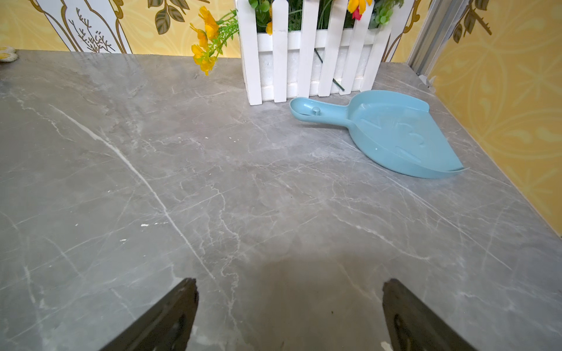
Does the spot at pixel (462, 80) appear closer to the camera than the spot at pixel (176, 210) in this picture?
Nope.
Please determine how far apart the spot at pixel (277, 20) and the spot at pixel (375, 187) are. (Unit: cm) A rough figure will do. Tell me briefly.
roughly 21cm
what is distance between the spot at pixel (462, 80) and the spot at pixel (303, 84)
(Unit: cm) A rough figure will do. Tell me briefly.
Looks like 30cm.
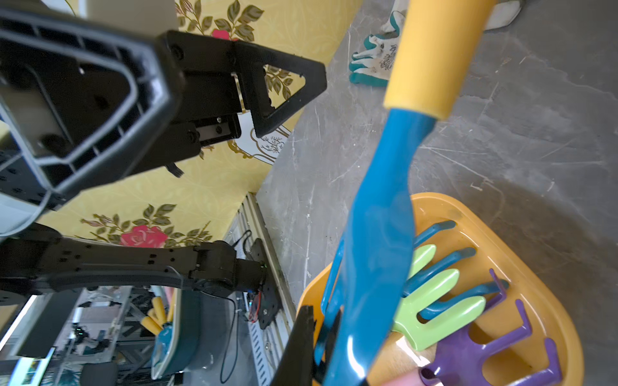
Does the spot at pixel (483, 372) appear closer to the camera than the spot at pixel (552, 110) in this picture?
Yep.
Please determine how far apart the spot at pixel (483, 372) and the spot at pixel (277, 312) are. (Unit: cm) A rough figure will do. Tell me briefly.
roughly 32cm
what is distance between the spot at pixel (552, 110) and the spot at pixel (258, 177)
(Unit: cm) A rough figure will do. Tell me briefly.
Looks like 64cm.
